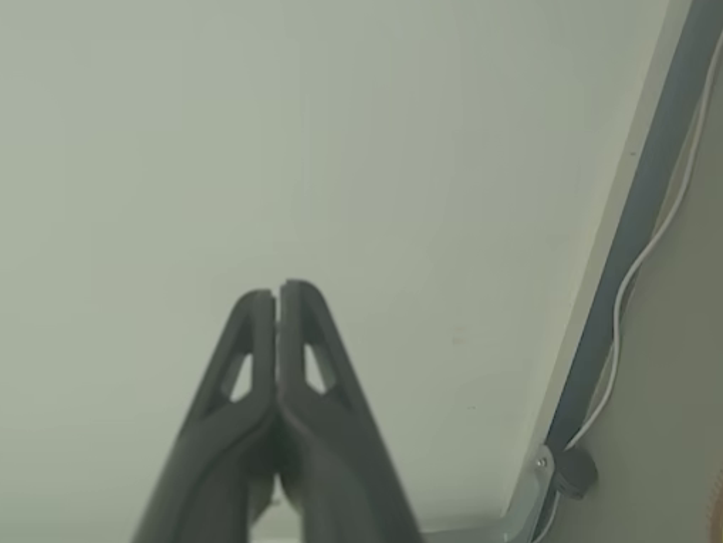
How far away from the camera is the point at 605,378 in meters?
1.00

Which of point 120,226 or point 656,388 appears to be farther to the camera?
point 656,388

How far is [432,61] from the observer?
2.382 feet

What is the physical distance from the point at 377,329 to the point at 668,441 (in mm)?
362

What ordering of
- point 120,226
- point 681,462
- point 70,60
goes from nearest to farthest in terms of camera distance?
point 70,60 → point 120,226 → point 681,462

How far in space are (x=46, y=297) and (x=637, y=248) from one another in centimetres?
71.2

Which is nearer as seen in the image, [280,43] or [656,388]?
[280,43]

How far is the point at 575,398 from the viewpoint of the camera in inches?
40.65

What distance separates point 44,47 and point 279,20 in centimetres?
22.8

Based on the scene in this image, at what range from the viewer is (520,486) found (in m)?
1.11

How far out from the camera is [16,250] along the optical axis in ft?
2.44

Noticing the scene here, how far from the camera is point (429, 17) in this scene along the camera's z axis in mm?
699

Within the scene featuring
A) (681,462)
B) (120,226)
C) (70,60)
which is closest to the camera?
(70,60)

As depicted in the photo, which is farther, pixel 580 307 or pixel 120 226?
pixel 580 307

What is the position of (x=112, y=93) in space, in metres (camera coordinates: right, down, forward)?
(-0.251, -0.180, 0.670)

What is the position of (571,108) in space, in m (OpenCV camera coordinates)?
(0.224, -0.180, 0.793)

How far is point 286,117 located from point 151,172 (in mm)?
156

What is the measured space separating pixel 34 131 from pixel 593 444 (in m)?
0.84

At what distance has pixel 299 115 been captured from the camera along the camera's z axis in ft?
2.38

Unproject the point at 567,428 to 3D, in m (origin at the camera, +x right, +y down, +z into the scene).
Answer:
(0.286, 0.221, 1.057)

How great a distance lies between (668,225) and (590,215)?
85 mm

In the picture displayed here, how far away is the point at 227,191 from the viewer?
2.482 ft

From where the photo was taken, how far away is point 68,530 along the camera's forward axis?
1.01m
